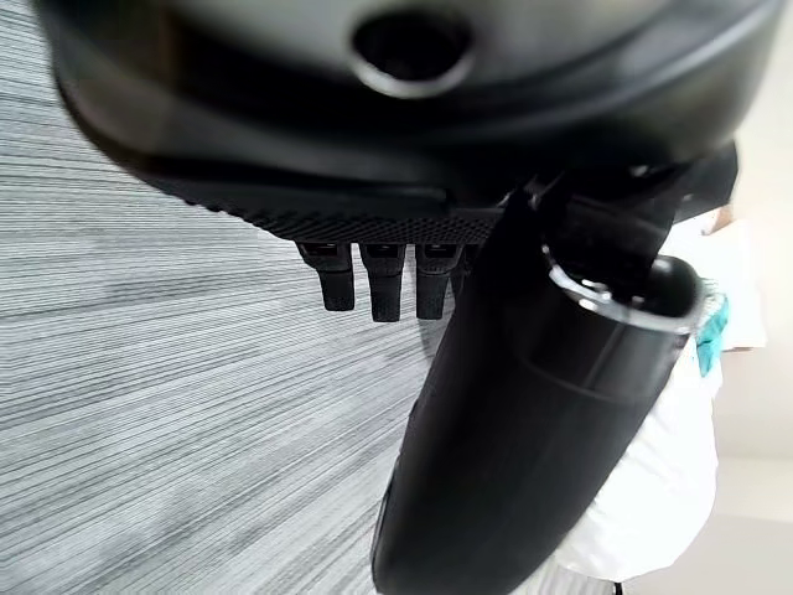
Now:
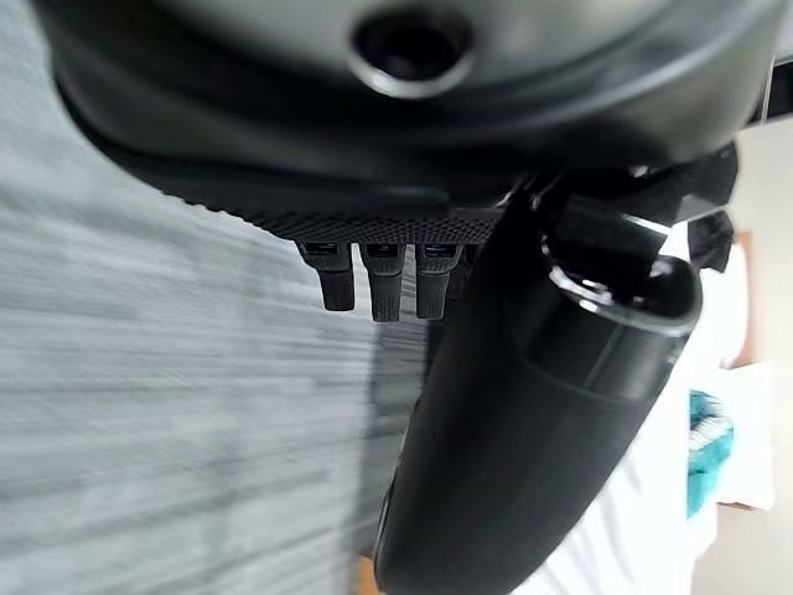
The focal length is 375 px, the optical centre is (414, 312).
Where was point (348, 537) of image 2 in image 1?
hidden
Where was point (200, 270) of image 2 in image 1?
[318, 293]
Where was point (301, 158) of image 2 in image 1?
on the gripper
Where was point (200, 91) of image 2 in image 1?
on the gripper
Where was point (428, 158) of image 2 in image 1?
on the gripper
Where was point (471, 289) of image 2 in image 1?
on the gripper
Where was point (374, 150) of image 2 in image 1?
on the gripper
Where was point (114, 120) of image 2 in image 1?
on the gripper
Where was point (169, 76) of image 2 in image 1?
on the gripper
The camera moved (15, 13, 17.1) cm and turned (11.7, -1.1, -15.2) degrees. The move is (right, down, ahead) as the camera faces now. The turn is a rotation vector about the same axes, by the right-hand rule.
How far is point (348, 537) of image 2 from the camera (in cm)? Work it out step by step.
Match in image 1: hidden, so can't triangulate
Depth by eye ≈ 84.2 cm
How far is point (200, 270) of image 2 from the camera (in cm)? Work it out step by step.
Match in image 1: (318, 293)
Lens distortion: small
With the camera's turn undone = (318, 293) rotated by (-11.7, 1.1, 15.2) degrees = (323, 345)
Disparity in x = 323 − 200 = 123 px
Pixels from centre = 323 − 414 = -91 px
Depth = (focal length × move right − pixels from centre × move ahead) / disparity = (375 × 15 − (-91) × 17.1) / 123 = (5625 − (-1556.1)) / 123 = 7181.1 / 123 = 58.4 cm
